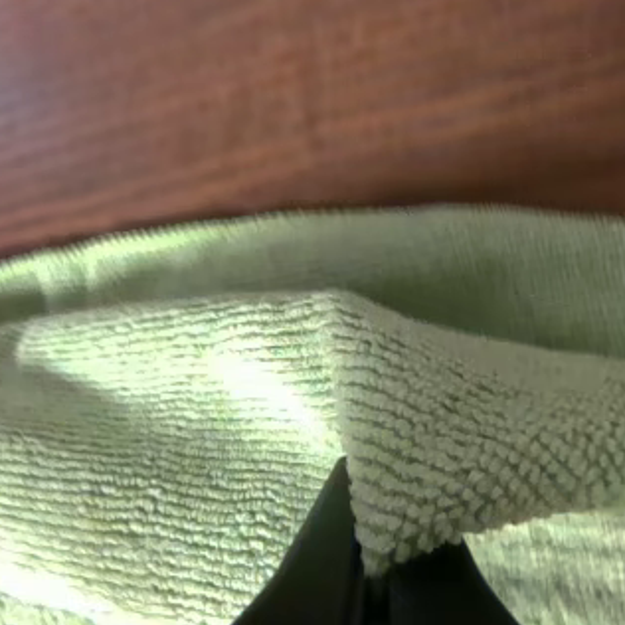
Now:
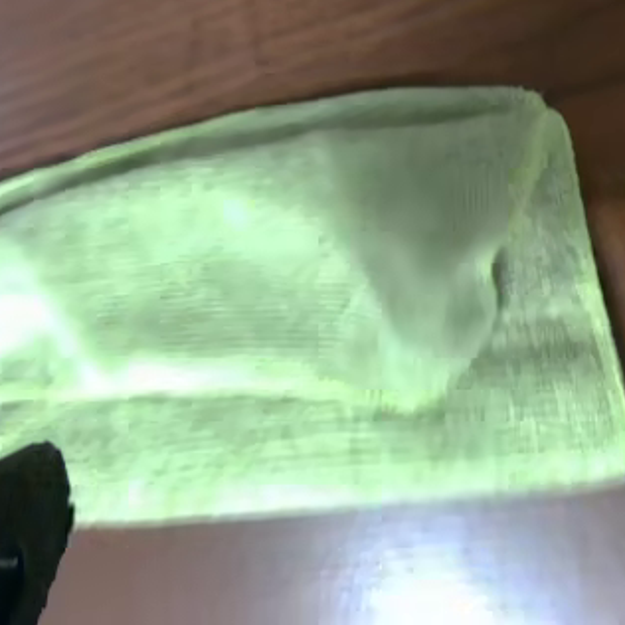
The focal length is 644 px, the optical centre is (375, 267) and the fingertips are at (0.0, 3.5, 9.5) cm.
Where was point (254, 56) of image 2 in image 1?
[307, 141]
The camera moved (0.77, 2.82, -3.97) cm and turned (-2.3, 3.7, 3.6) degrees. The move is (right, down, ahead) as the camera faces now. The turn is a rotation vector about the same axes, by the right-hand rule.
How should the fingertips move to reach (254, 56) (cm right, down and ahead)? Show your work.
In image 1: (307, 141)
Lens distortion: small
Corrected for the turn = (307, 141) rotated by (2.3, -3.7, -3.6) degrees = (255, 119)
Disparity in y = 119 - 56 = 63 px
Pixels from centre = 119 - 267 = -148 px
Depth = (focal length * move down - pixels from centre * move ahead) / disparity = (644 * 2.82 - (-148) * (-3.97)) / 63 = (1816.08 - 587.56) / 63 = 1228.52 / 63 = 19.5 cm
Right of the camera = (x - centre x) * depth / focal length = (254 - 375) * 19.5 / 644 = -3.7 cm
Down from the camera = (y - centre y) * depth / focal length = (56 - 267) * 19.5 / 644 = -6.4 cm
Offset = (right, down, depth) - fingertips = (-3.7, -6.4, 19.5) - (0.0, 3.5, 9.5) = (-3.7, -9.9, 10.0) cm
If I closed now, would that point be between the fingertips? no
